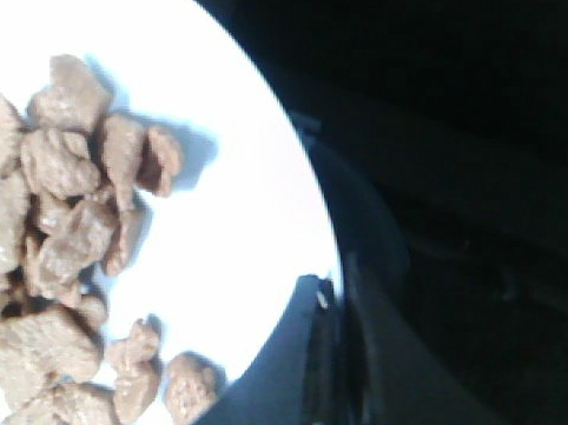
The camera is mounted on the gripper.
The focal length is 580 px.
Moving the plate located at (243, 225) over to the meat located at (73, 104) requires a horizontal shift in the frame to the left.
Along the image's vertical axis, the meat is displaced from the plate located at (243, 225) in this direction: up.
